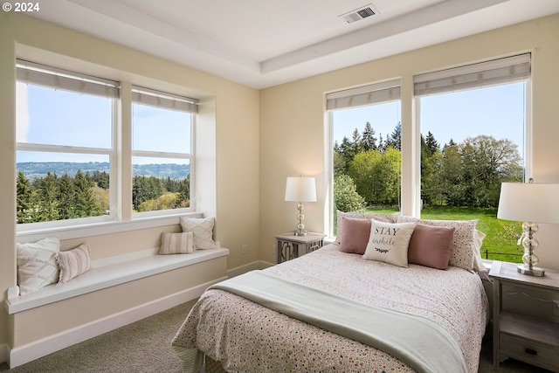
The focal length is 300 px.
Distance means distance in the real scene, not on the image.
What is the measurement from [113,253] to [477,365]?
3081 mm

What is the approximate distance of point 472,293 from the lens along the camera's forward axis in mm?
2004

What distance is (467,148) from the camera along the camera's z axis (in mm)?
2838

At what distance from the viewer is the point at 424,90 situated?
9.78 ft

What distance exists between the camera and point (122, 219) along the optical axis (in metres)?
3.13

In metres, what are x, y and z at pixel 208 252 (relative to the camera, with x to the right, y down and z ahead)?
(-0.84, 0.78, 3.56)

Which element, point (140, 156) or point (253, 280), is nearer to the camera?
point (253, 280)

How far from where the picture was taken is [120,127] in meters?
3.11

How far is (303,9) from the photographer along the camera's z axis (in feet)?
8.27

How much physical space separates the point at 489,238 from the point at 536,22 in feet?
6.00

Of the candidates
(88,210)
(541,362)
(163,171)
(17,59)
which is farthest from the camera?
(163,171)

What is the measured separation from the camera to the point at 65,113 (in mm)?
2846

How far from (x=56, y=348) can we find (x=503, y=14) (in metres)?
4.33

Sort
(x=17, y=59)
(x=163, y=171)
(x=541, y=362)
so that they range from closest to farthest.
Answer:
1. (x=541, y=362)
2. (x=17, y=59)
3. (x=163, y=171)

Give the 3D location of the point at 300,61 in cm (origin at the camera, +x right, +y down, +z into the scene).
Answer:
(23, -138, 332)

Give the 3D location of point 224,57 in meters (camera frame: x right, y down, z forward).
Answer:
(-0.59, -1.39, 3.24)

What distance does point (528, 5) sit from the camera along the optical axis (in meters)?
2.23

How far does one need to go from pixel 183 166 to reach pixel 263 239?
4.93 ft

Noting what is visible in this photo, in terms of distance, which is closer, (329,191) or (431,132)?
(431,132)

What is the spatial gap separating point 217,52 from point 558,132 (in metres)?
3.11

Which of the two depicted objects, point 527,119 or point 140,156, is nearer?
point 527,119

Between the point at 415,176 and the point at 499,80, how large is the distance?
107 centimetres

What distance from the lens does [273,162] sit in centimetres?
417
